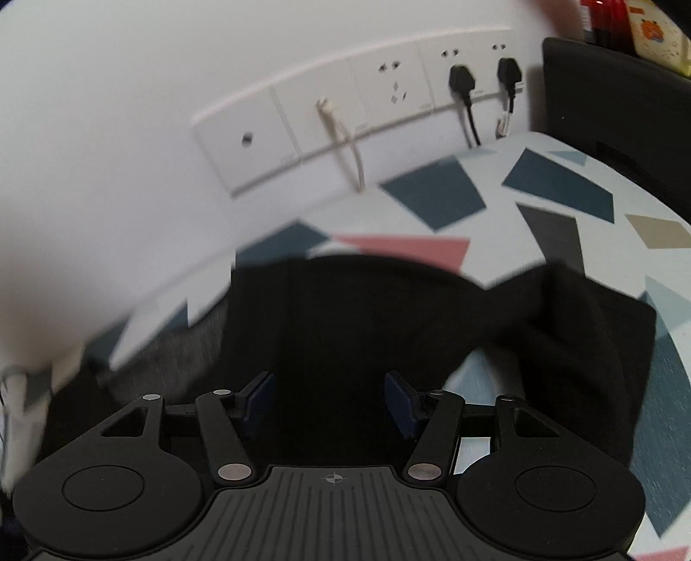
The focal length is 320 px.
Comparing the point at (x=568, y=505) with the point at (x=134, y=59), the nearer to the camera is the point at (x=568, y=505).
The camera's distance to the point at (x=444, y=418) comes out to 0.078 m.
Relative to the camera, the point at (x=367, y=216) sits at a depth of 0.314 m.
